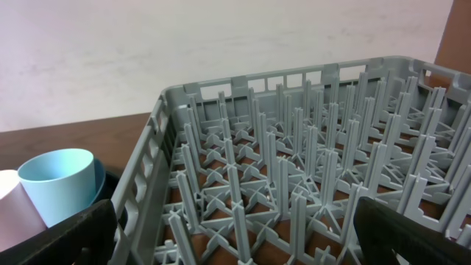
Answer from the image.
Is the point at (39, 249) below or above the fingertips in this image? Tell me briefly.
The point at (39, 249) appears below the fingertips in the image.
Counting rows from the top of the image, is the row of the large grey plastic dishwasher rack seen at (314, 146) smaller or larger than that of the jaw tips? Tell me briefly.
The row number is smaller for the large grey plastic dishwasher rack seen at (314, 146).
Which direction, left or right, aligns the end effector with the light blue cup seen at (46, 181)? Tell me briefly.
Looks like left.
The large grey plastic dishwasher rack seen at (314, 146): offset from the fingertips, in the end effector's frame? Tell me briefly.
Go 10.7 centimeters right, 7.9 centimeters down and 21.2 centimeters forward.
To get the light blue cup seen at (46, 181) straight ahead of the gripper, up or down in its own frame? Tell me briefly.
Go down.
